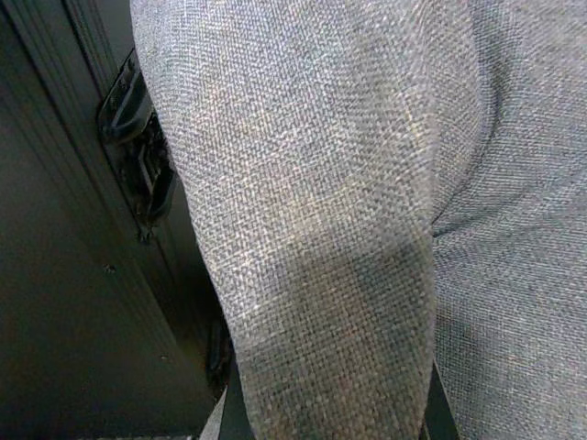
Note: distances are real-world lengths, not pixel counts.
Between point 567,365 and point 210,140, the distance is 3.5 inches.
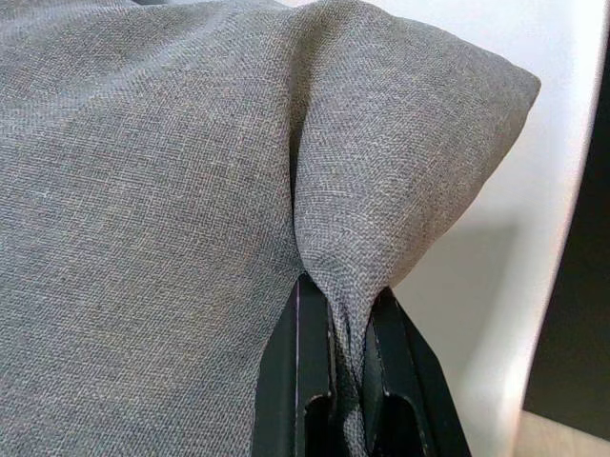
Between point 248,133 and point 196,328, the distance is 2.1 inches.
